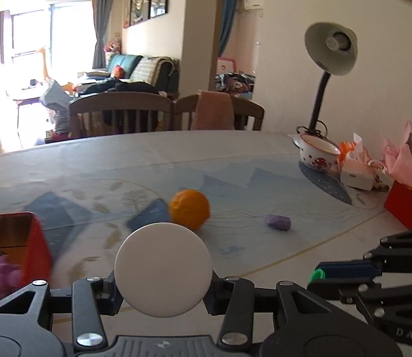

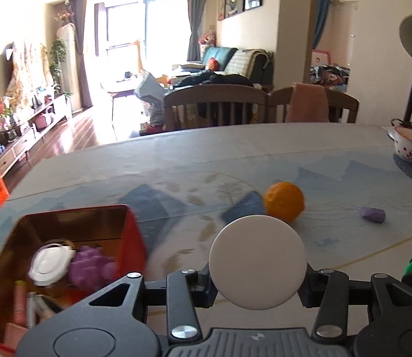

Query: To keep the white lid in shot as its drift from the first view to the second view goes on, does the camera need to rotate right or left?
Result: right
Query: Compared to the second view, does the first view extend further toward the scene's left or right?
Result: right
